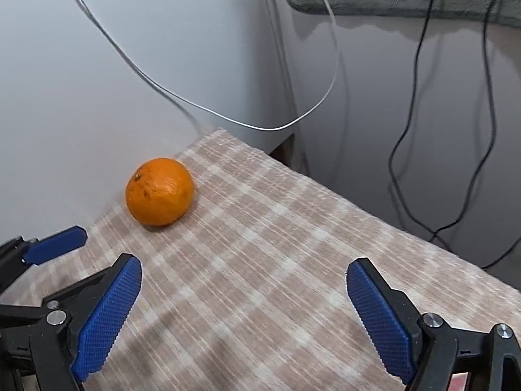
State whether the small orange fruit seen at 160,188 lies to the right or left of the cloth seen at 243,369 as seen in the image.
left
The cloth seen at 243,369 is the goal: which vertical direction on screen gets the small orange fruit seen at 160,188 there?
down
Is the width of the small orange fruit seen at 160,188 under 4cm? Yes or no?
no
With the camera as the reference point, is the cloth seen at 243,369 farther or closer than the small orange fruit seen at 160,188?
closer
